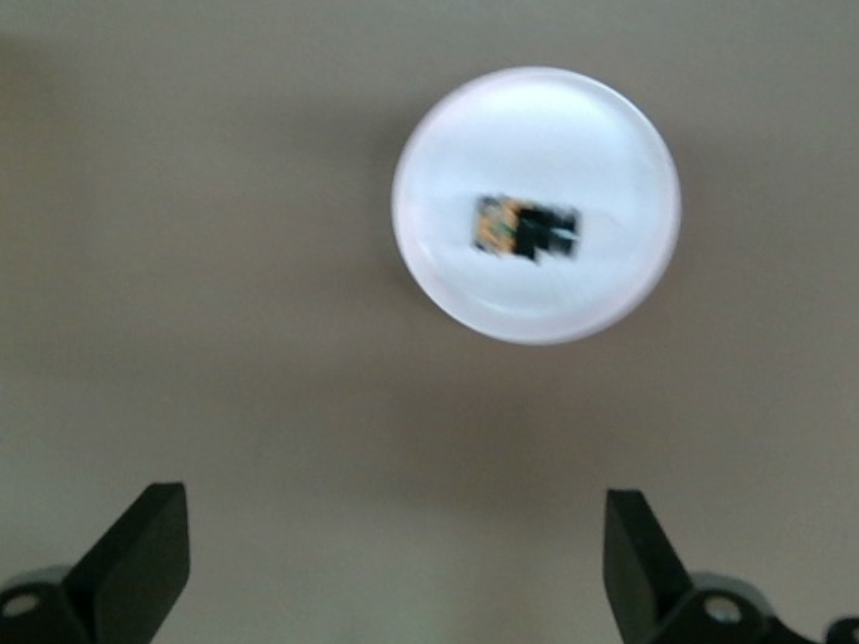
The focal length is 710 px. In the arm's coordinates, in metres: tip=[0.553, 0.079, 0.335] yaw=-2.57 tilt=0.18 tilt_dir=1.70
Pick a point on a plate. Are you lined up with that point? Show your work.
Plate: at (613, 153)
Going straight down, the gripper lands at: (465, 201)
Gap right in the picture ≈ 0.096 m
Gap up in the picture ≈ 0.033 m
Picture right, in the arm's axes = (cos(yaw), sin(yaw)) = (cos(-2.57), sin(-2.57)) = (-0.841, -0.541)
Picture up, in the arm's axes = (-sin(yaw), cos(yaw)) = (0.541, -0.841)
Move = gap right × picture right + gap up × picture up = 0.096 × (-0.841, -0.541) + 0.033 × (0.541, -0.841) = (-0.063, -0.080) m
Target = tip + move = (0.553, 0.079) + (-0.063, -0.080) = (0.490, -0.001) m
Distance to move = √((-0.063)² + (-0.080)²) = 0.102 m
Lined up (within 0.02 m)? 0.102 ≥ 0.02, so no
